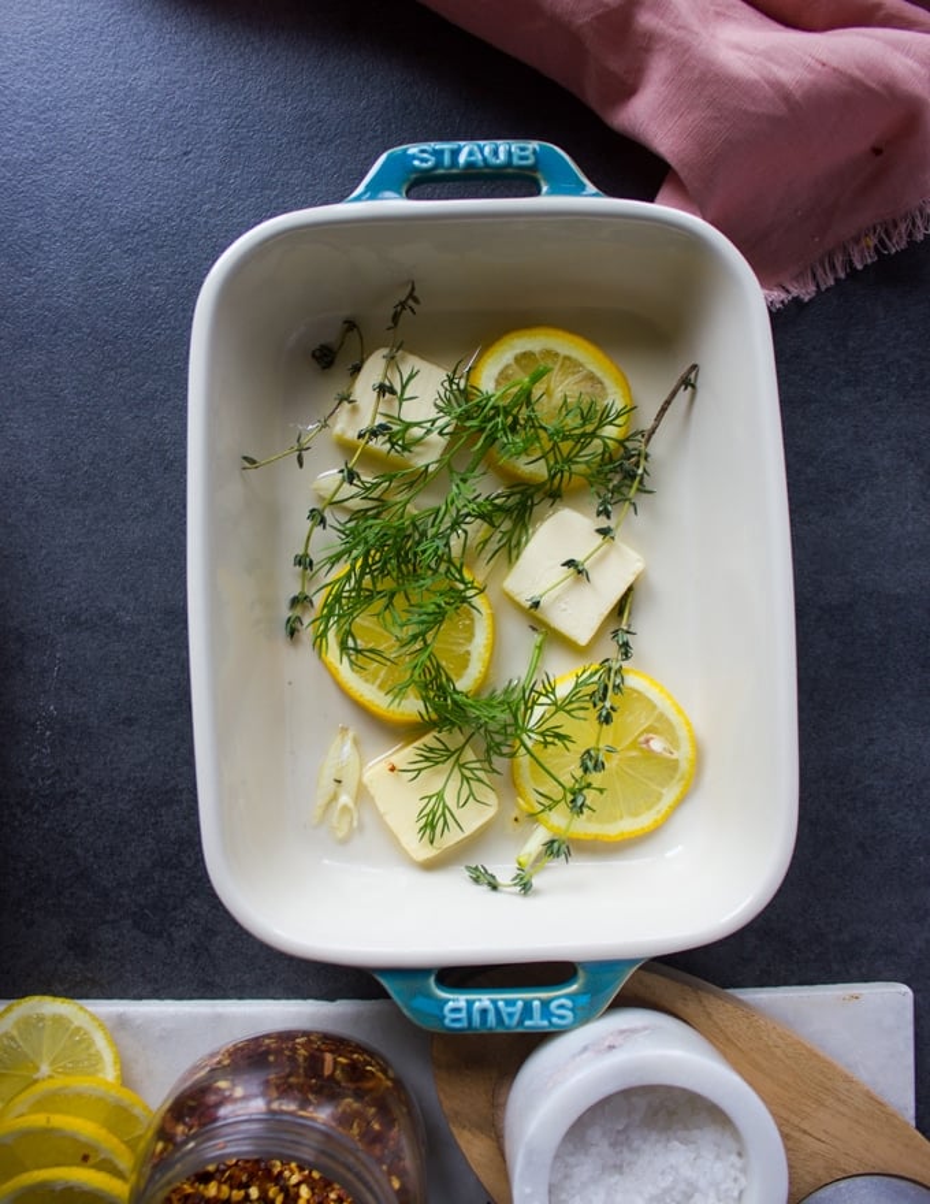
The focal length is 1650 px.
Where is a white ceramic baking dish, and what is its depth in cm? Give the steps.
Pixel: (681, 587)
Endpoints: (483, 142), (503, 1025)
Span in the image = √((503 - 483)² + (1025 - 142)²) = 883 px
Physical span ≈ 27.3 cm
Depth = focal length × physical span / span in the image = 1650 × 27.3 / 883 = 51.0 cm
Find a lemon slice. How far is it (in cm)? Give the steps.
Pixel: (628, 764)
Endpoints: (532, 814), (687, 717)
Span in the image = √((687 - 532)² + (814 - 717)²) = 183 px
Physical span ≈ 5.8 cm
Depth = focal length × physical span / span in the image = 1650 × 5.8 / 183 = 52.3 cm
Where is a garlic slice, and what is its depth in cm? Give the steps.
Pixel: (339, 784)
Endpoints: (335, 838), (343, 724)
Span in the image = √((343 - 335)² + (838 - 724)²) = 114 px
Physical span ≈ 3.6 cm
Depth = focal length × physical span / span in the image = 1650 × 3.6 / 114 = 52.1 cm
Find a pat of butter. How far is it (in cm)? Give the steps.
Pixel: (569, 586)
Endpoints: (512, 598), (632, 550)
Span in the image = √((632 - 512)² + (598 - 550)²) = 129 px
Physical span ≈ 4.1 cm
Depth = focal length × physical span / span in the image = 1650 × 4.1 / 129 = 52.4 cm
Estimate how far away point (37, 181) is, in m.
0.558
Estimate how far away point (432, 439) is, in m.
0.523
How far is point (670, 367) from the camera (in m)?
0.543
